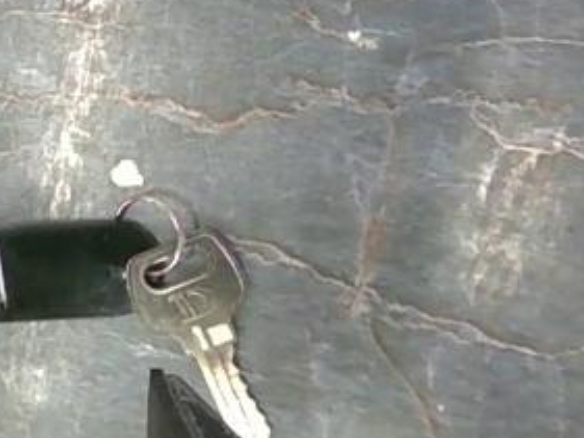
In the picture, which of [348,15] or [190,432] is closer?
[190,432]

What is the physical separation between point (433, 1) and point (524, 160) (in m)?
0.035

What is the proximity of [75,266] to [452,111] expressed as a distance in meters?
0.083

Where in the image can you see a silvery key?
[202, 320]

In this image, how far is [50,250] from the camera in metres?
0.195

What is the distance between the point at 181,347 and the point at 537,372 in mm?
72

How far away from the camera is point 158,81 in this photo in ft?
0.628

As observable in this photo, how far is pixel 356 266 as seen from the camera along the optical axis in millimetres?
194

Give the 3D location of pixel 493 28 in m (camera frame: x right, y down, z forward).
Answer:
(0.035, -0.035, 0.183)

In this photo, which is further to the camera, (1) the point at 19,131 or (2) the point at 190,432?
(1) the point at 19,131

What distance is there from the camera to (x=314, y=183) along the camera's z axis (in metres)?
0.192

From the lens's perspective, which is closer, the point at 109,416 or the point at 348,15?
the point at 348,15

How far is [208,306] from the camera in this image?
197 millimetres

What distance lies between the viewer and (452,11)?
18.4 centimetres

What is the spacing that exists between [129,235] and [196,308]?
2.2 centimetres

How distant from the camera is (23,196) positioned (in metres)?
0.199

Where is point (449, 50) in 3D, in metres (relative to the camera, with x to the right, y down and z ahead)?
(0.028, -0.031, 0.185)

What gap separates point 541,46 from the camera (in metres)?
0.183
